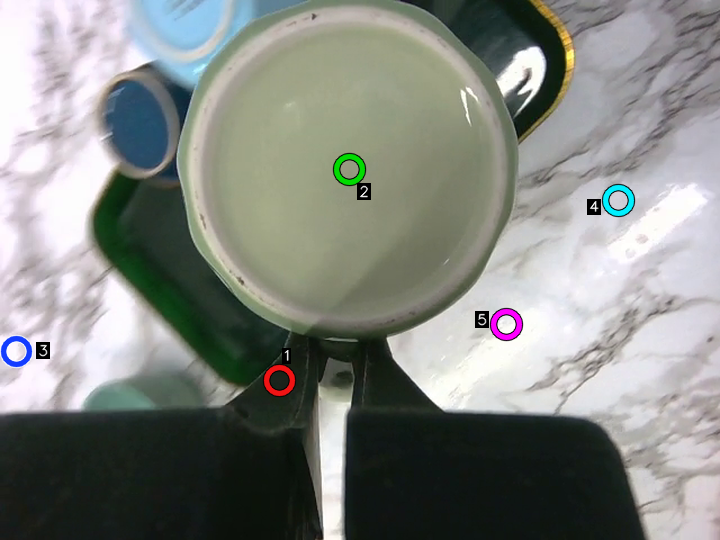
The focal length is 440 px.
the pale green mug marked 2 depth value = 9 cm
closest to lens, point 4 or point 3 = Point 4
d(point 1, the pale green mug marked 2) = 5 cm
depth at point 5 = 28 cm
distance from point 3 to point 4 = 55 cm
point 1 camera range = 9 cm
